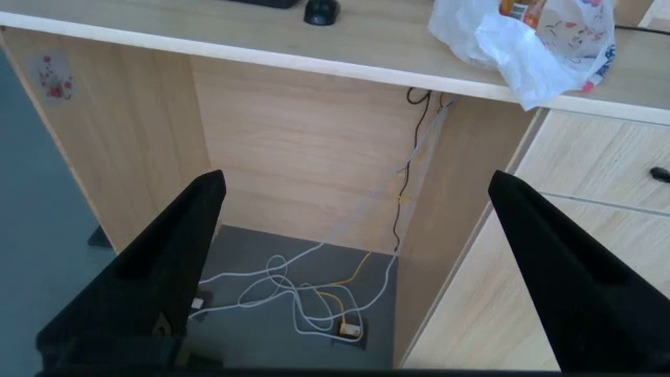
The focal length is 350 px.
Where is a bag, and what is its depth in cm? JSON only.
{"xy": [555, 61], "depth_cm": 36.5}
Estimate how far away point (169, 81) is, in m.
0.91
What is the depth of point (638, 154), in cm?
46.6
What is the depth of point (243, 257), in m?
1.34
